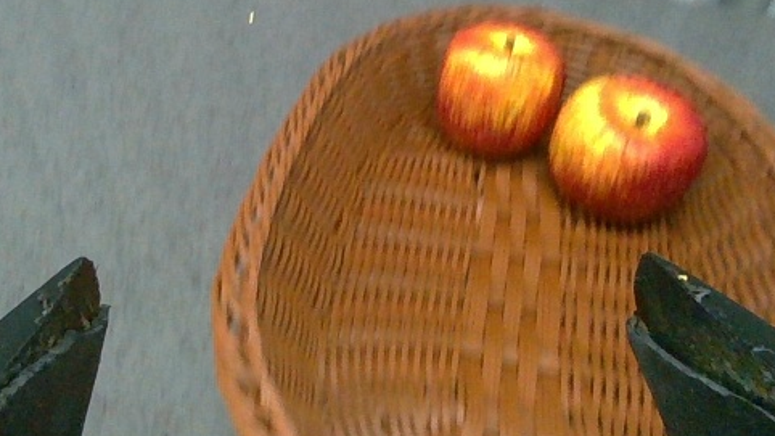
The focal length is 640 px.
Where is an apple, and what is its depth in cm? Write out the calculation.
Pixel: (627, 148)
Edge pixels: (593, 214), (658, 83)
Apparent span = sqrt((658 - 593)^2 + (214 - 83)^2) = 146 px
Actual span: about 7.2 cm
Depth = focal length * actual span / apparent span = 640 * 7.2 / 146 = 31.6 cm
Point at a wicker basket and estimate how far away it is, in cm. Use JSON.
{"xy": [420, 314], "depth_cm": 29.2}
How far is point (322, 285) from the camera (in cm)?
29.5
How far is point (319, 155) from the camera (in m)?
0.318
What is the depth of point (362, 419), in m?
0.252
